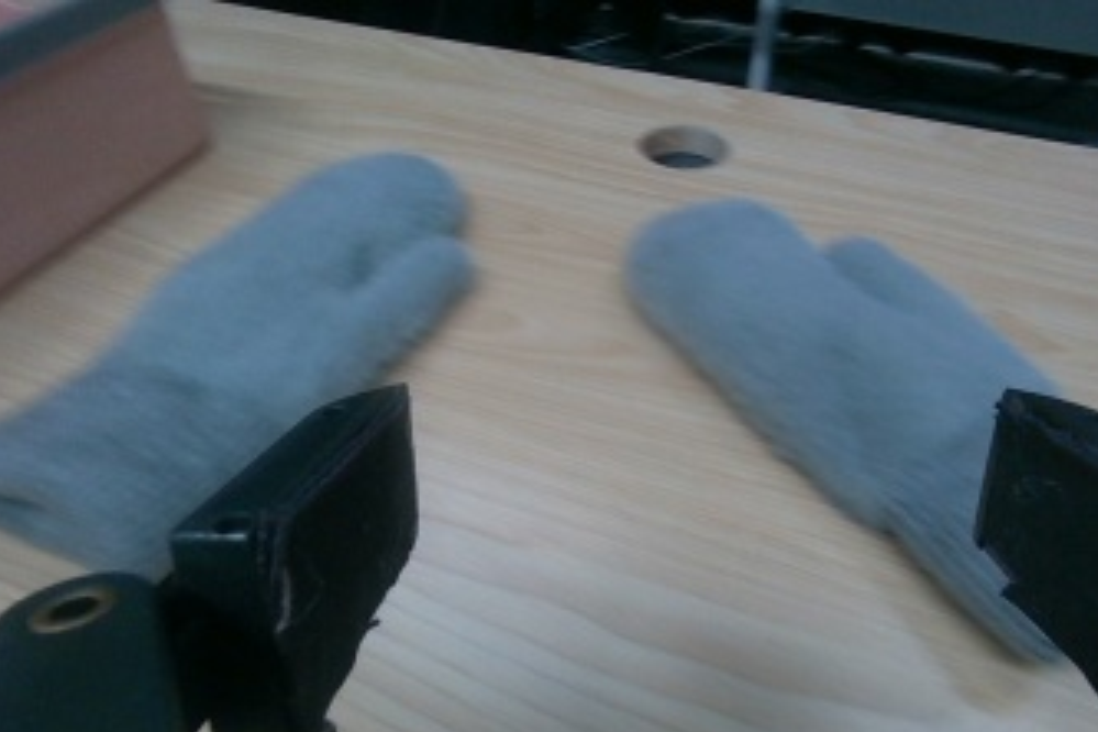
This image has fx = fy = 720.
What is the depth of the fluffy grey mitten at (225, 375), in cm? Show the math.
Real size ≈ 20.9 cm
Edges: (26, 539), (457, 186)
Size in pixels = √((457 - 26)² + (539 - 186)²) = 557 px
Distance = focal length × real size / size in pixels = 720 × 20.9 / 557 = 27.0 cm
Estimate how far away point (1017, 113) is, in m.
1.661
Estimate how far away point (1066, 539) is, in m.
0.078
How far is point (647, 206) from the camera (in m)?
0.360
